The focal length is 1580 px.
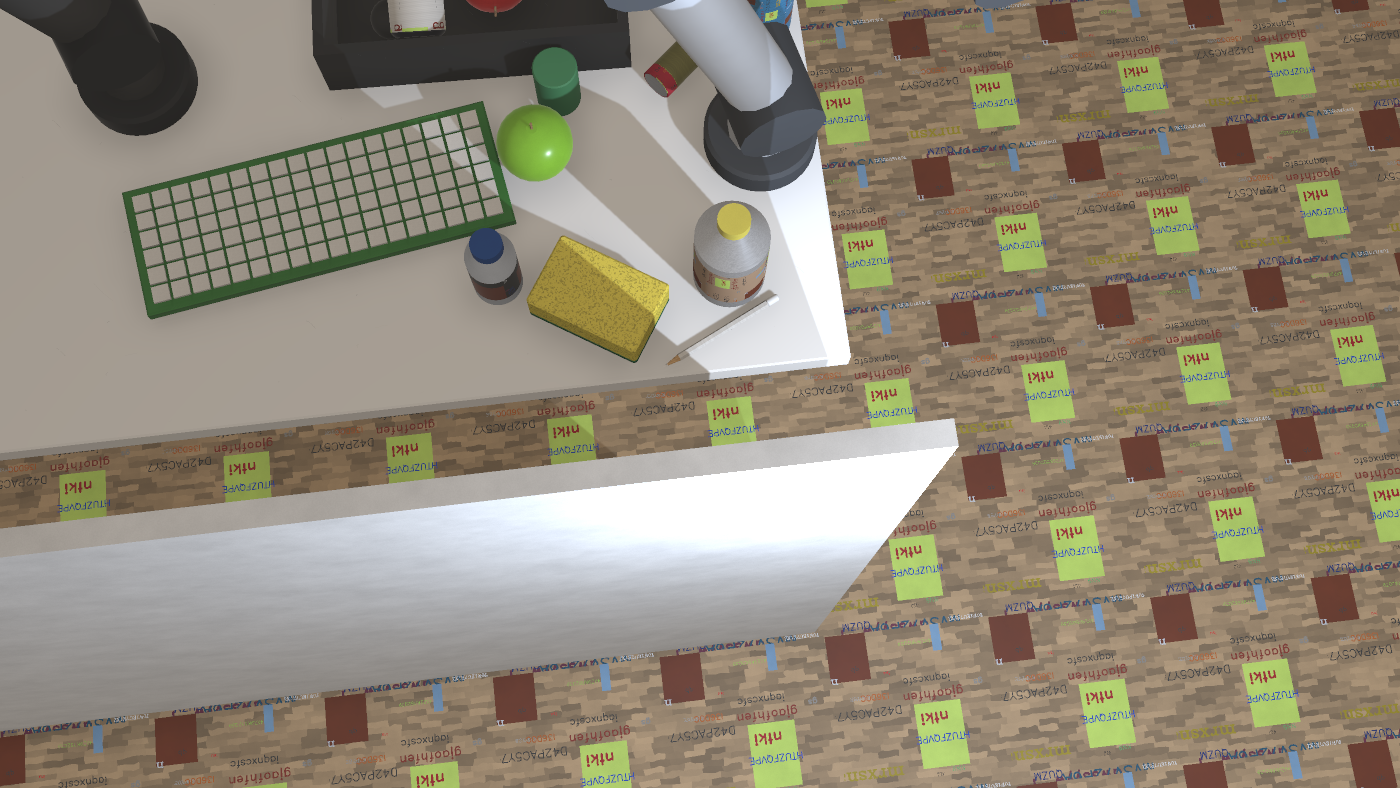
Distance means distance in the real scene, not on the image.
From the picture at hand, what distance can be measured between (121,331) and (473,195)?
35.7 centimetres

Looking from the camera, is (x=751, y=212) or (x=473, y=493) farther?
(x=751, y=212)

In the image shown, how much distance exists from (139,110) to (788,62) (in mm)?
628

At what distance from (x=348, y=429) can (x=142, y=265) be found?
2.720 ft

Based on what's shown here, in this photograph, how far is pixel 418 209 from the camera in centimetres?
151.7

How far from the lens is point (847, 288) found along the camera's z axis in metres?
2.38

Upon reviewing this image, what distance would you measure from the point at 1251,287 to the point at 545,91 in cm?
132.4

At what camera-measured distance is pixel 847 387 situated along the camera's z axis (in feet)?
7.67

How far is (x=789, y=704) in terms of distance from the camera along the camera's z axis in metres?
2.22

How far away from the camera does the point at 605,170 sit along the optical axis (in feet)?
5.08

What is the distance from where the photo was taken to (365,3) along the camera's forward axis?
158.7 cm

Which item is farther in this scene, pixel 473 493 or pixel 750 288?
pixel 750 288

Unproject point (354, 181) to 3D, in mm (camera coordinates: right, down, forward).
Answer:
(-334, -205, 1527)

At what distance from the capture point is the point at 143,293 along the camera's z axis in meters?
1.50

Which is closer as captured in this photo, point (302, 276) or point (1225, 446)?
point (302, 276)

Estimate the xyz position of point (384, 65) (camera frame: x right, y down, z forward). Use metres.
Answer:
(-0.305, -0.317, 1.525)

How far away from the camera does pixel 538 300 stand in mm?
1472
